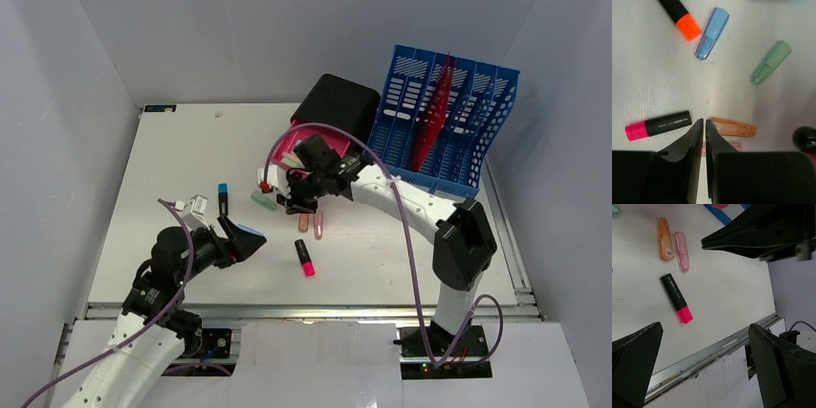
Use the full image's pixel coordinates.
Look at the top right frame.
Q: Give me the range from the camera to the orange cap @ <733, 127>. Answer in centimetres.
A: 28.1 cm
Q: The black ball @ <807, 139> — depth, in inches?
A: 7.0 in
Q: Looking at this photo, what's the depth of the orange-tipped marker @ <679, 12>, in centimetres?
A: 24.8 cm
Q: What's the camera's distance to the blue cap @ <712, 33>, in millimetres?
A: 260 mm
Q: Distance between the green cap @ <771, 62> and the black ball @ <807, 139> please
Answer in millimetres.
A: 144 mm
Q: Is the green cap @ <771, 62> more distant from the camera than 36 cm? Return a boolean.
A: false
